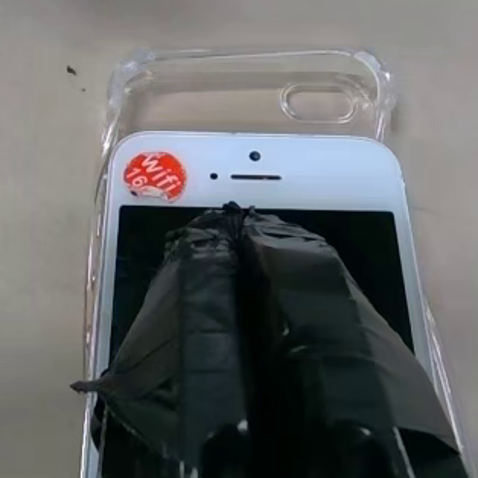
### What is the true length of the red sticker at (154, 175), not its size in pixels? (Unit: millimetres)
Best guess, 12 millimetres.

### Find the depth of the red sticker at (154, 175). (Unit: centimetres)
Roughly 11.3 centimetres.

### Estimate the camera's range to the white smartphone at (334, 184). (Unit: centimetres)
Close to 11.5 centimetres.

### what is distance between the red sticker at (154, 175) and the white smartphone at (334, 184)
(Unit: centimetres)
It comes to 3.4 centimetres.

